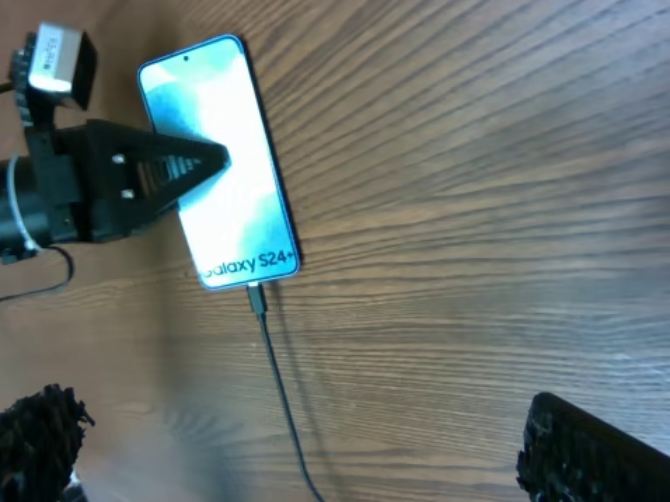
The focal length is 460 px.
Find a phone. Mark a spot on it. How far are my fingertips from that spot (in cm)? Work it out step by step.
Where the fingertips would meet: at (306, 415), depth: about 9.5 cm
Phone: at (196, 82), depth: about 29.9 cm
Ahead = object depth - fingertip depth = 29.9 - 9.5 = 20.4 cm
Right of the fingertips: about -7.2 cm
Down from the fingertips: about -14.4 cm
Distance = sqrt(ahead^2 + right^2 + down^2) = sqrt(20.4^2 + (-7.2)^2 + (-14.4)^2) = 26.0 cm
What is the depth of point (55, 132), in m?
0.26
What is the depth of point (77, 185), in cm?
25.5
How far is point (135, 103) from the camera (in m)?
0.38
